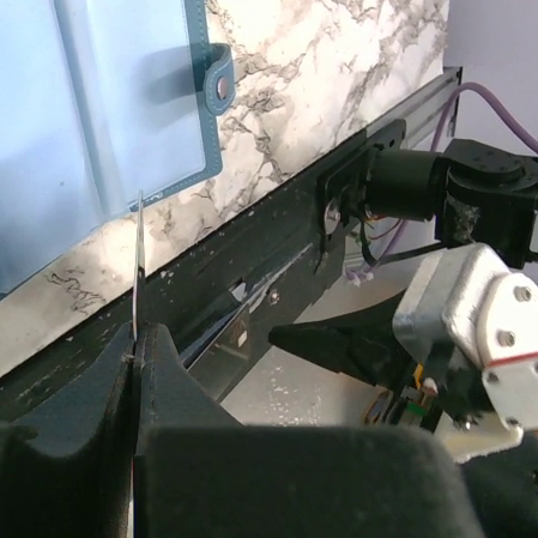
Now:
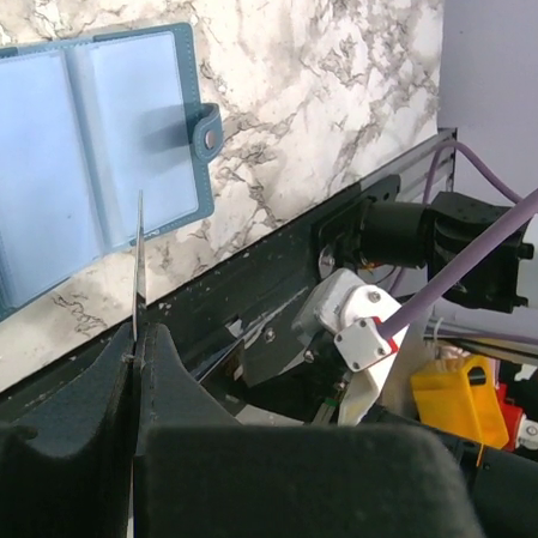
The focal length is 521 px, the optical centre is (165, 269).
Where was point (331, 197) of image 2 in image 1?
[337, 146]
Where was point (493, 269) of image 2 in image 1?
[507, 222]
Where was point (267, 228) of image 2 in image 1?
[273, 183]
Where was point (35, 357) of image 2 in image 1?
[28, 342]
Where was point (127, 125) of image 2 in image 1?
[126, 71]
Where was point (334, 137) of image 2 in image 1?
[343, 79]
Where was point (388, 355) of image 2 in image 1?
moved
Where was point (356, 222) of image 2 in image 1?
[362, 172]
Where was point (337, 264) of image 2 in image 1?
[342, 218]
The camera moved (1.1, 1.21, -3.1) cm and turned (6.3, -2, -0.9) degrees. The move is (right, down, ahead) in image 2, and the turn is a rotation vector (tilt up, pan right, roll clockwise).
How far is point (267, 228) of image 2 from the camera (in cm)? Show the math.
In image 1: (273, 183)
Lens distortion: small
Corrected for the turn = (273, 183) rotated by (-6.3, 2, 0.9) degrees = (292, 242)
Parallax in x = 292 - 267 = 25 px
Pixels from centre = 292 - 165 = 127 px
Depth = (focal length · move right - pixels from centre · move ahead) / parallax = (521 · 1.1 - 127 · (-3.1)) / 25 = (573.1 - (-393.7)) / 25 = 966.8 / 25 = 38.7 cm
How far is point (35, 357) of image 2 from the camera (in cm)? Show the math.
In image 1: (28, 342)
Lens distortion: small
Corrected for the turn = (28, 342) rotated by (-6.3, 2, 0.9) degrees = (43, 399)
Parallax in y = 399 - 357 = 42 px
Pixels from centre = 399 - 269 = 130 px
Depth = (focal length · move down - pixels from centre · move ahead) / parallax = (521 · 1.21 - 130 · (-3.1)) / 42 = (630.41 - (-403)) / 42 = 1033.41 / 42 = 24.6 cm
